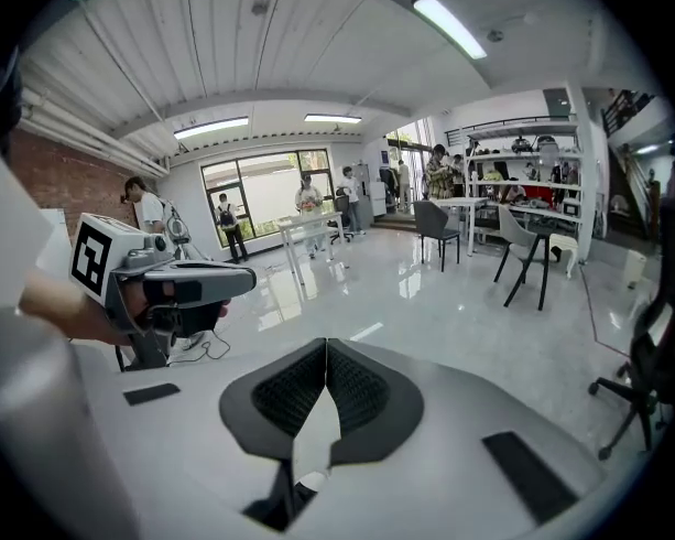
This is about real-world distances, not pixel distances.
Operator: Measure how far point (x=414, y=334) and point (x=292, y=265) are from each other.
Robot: 80.3 inches.
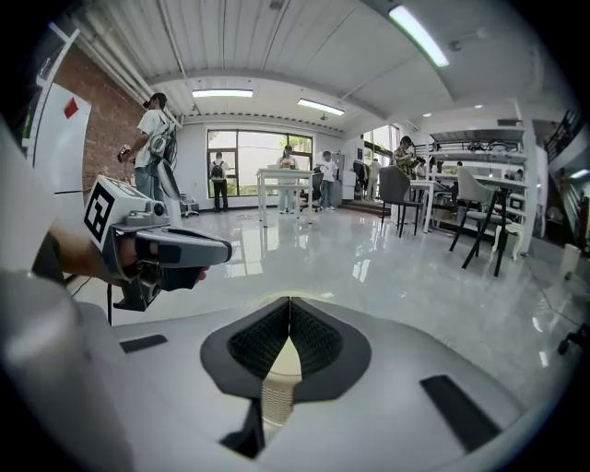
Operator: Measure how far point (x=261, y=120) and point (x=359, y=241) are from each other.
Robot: 171.9 inches.
